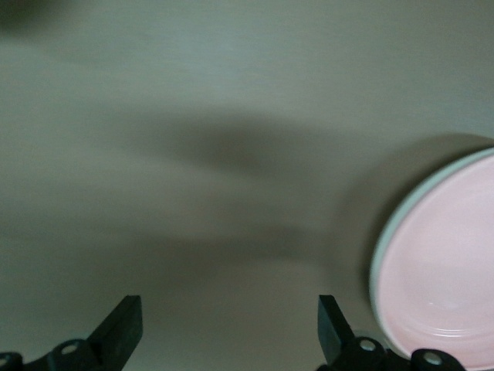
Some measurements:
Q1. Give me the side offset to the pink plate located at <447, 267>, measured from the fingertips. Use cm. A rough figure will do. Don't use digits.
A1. Right eighteen centimetres.

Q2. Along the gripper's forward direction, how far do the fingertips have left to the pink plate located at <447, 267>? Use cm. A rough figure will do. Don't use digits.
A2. Nine centimetres.

